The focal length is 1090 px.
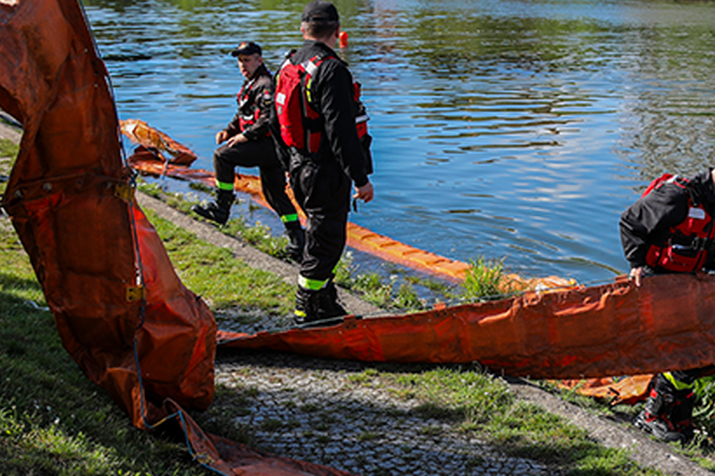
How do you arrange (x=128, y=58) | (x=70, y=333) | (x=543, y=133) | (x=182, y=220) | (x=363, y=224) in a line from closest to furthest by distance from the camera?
1. (x=70, y=333)
2. (x=182, y=220)
3. (x=363, y=224)
4. (x=543, y=133)
5. (x=128, y=58)

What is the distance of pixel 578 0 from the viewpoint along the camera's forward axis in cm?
5843

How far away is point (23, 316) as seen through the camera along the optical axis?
705 centimetres

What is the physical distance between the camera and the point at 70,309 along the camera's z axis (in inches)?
218

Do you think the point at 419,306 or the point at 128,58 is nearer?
the point at 419,306

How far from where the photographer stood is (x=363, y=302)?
863 cm

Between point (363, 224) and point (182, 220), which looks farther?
point (363, 224)

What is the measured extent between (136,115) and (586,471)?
17.8 meters

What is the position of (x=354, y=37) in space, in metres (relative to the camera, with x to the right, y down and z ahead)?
(-0.02, -6.77, 37.66)

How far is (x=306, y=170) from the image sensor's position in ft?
26.0

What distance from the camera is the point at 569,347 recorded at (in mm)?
6786

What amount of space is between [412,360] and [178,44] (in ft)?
96.7

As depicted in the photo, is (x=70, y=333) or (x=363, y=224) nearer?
(x=70, y=333)

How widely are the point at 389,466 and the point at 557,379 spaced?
5.74 ft

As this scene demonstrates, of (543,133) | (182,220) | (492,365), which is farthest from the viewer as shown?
(543,133)

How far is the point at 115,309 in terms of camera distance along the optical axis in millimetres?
5508

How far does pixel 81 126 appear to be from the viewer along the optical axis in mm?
5376

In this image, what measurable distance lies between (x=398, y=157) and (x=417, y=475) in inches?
510

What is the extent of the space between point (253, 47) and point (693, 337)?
6.74m

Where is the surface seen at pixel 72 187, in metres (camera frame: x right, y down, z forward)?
(-1.32, -0.23, 5.40)

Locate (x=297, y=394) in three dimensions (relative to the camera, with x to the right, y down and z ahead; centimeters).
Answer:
(-35, 93, 654)

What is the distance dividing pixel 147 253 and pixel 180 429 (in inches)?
37.6

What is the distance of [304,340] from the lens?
23.7 ft
